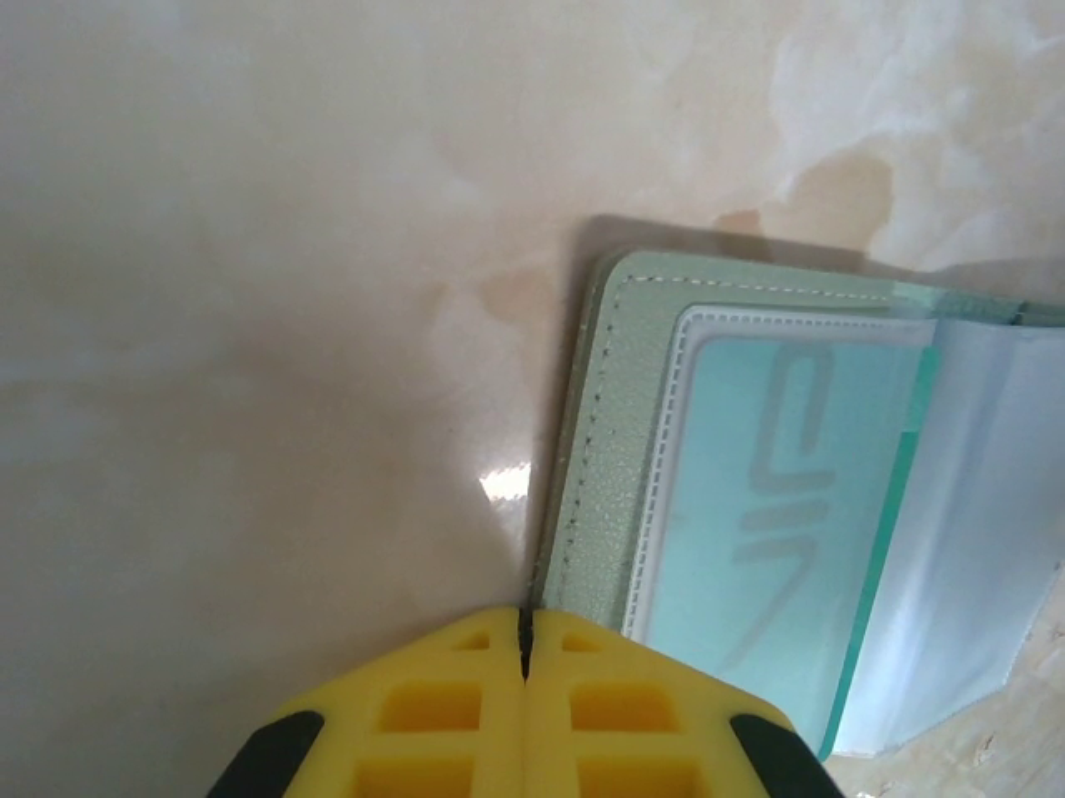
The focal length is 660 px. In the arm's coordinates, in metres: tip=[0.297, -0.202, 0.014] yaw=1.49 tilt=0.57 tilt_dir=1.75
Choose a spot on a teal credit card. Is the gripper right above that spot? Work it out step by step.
Teal credit card: at (792, 436)
Going straight down, the gripper lands at: (520, 635)
Error right in the picture ≈ 0.045 m
Error up in the picture ≈ 0.026 m
Picture right, in the arm's axes = (cos(yaw), sin(yaw)) = (cos(1.49), sin(1.49)) = (0.081, 0.997)
Picture up, in the arm's axes = (-sin(yaw), cos(yaw)) = (-0.997, 0.081)
Move = error right × picture right + error up × picture up = 0.045 × (0.081, 0.997) + 0.026 × (-0.997, 0.081) = (-0.022, 0.047) m
New position = tip + move = (0.297, -0.202) + (-0.022, 0.047) = (0.275, -0.155) m
Length of the move = √((-0.022)² + 0.047²) = 0.052 m
Lined up (within 0.02 m)? 0.052 ≥ 0.02, so no
